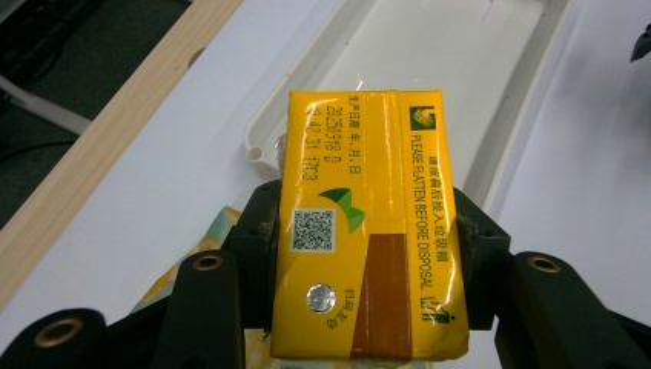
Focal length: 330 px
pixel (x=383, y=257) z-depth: 0.077 meters
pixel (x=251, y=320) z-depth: 0.076 meters
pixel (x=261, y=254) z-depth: 0.072 meters
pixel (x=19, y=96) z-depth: 1.308 meters
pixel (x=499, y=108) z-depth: 0.310 meters
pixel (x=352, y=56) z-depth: 0.358 meters
